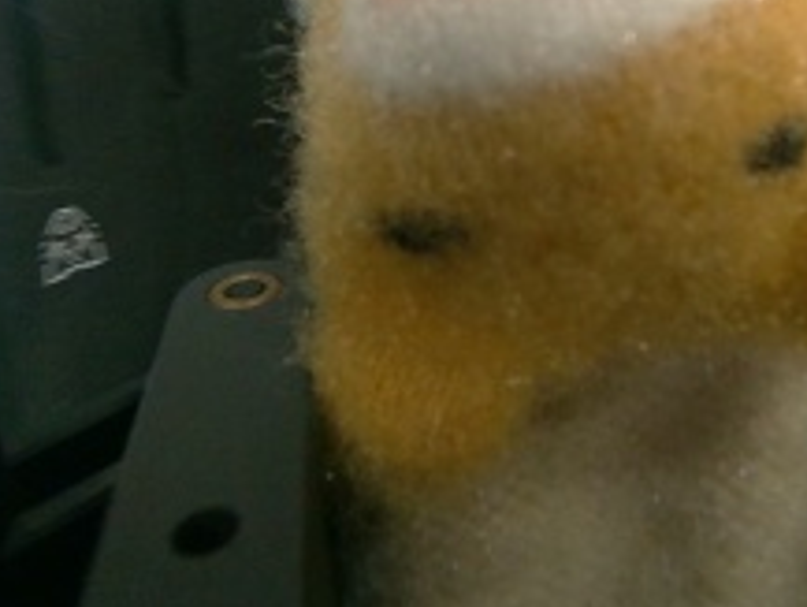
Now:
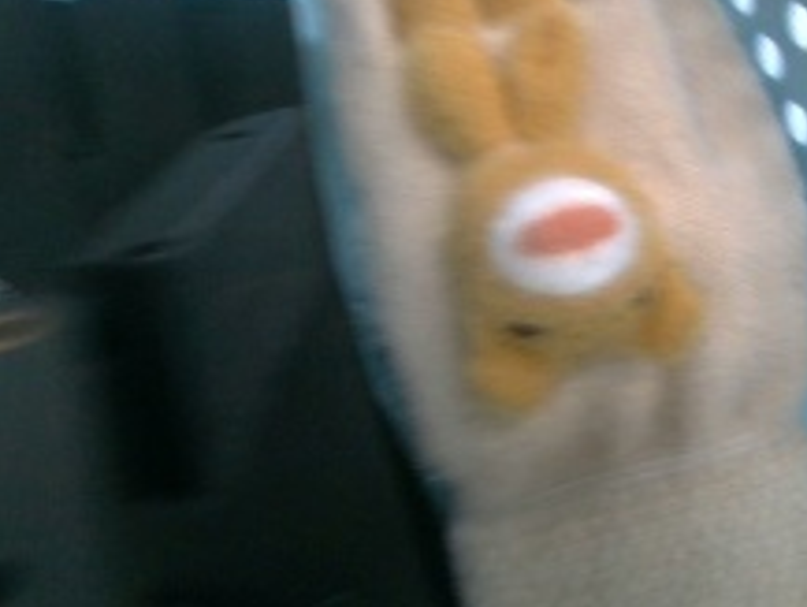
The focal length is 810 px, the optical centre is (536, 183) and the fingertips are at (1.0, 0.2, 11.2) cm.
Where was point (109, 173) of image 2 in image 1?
[194, 109]
